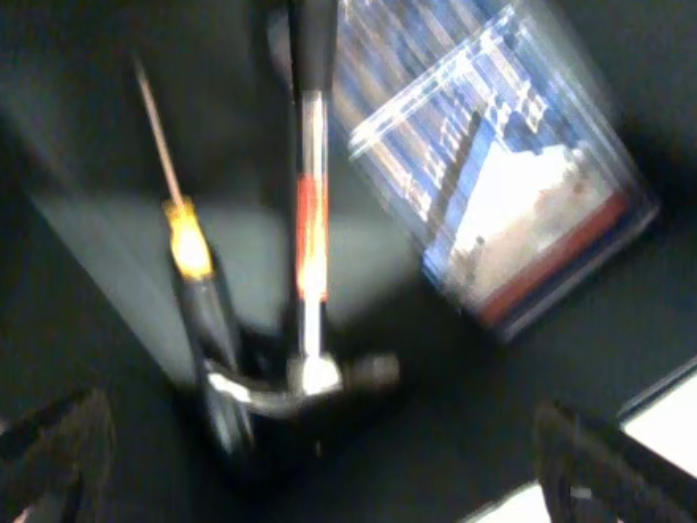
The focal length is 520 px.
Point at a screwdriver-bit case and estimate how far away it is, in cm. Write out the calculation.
Pixel: (469, 113)
Endpoints: (372, 185), (574, 48)
Size in pixels = √((574 − 372)² + (185 − 48)²) = 244 px
Physical size ≈ 8.7 cm
Distance = focal length × physical size ÷ size in pixels = 520 × 8.7 ÷ 244 = 18.5 cm
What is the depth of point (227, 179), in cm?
18.4
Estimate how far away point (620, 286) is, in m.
0.165
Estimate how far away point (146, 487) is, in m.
0.147
